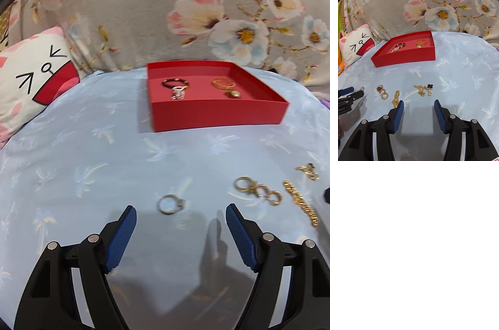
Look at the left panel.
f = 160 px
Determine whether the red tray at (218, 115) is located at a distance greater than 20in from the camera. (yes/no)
no
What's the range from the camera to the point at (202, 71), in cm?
36cm
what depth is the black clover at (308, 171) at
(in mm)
152mm
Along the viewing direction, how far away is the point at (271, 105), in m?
0.20m
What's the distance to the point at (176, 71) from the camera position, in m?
0.36m
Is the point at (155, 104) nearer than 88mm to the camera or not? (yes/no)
no
